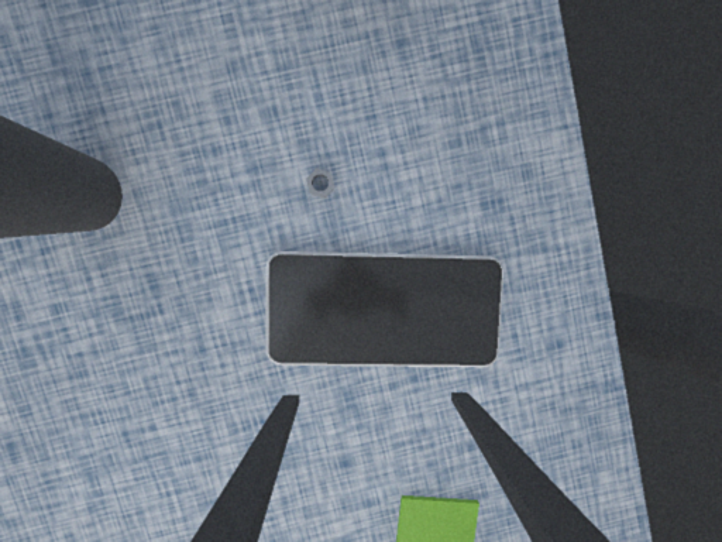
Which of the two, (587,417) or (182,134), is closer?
(182,134)

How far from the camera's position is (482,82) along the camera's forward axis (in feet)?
0.73

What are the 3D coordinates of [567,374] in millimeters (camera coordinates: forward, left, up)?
(242, -147, -74)

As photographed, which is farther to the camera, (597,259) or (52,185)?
(597,259)

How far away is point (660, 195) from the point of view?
3.417ft

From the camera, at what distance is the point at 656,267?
3.481ft

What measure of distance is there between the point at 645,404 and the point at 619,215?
2.033ft

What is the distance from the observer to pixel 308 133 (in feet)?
0.72

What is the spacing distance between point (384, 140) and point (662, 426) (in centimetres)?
144.3

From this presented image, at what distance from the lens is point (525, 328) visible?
0.24 metres

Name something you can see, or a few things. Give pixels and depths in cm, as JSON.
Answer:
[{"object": "nut", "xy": [316, 175], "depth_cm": 21.7}, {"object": "tile", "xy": [436, 520], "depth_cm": 24.4}, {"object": "phone", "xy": [382, 309], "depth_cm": 22.4}]

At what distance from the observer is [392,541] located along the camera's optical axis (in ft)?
0.81

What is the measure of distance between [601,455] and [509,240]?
6.82 inches

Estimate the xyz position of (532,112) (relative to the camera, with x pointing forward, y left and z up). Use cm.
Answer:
(22.5, -11.4, 10.5)

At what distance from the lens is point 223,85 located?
0.22m

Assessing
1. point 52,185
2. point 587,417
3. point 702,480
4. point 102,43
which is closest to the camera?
point 52,185

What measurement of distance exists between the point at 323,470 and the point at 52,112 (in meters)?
0.29

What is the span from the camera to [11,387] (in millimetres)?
227
